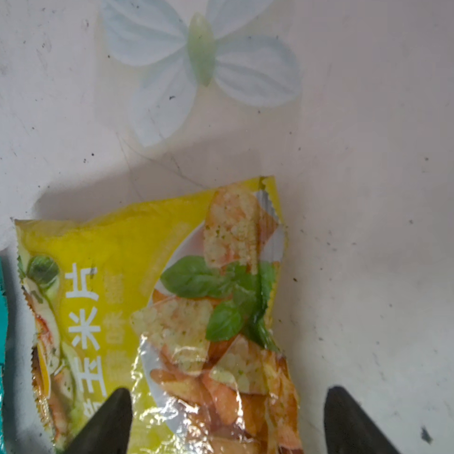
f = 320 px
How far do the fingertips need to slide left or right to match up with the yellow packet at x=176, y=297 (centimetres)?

2.0 centimetres left

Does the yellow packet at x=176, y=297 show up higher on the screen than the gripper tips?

Yes

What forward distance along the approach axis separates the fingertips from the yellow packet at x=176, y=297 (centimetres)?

About 3.1 centimetres

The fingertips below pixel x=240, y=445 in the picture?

No

